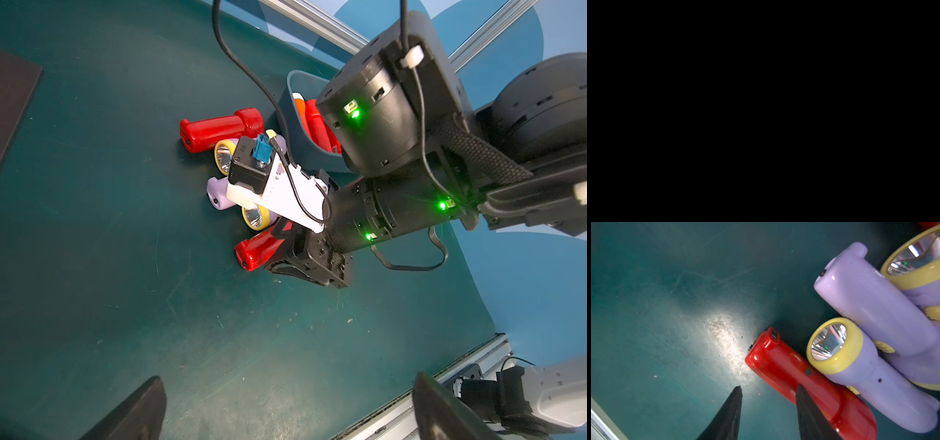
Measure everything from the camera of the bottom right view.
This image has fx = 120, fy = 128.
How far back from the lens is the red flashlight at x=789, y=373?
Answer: 9.7 centimetres
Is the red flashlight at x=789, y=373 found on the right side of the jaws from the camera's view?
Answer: yes
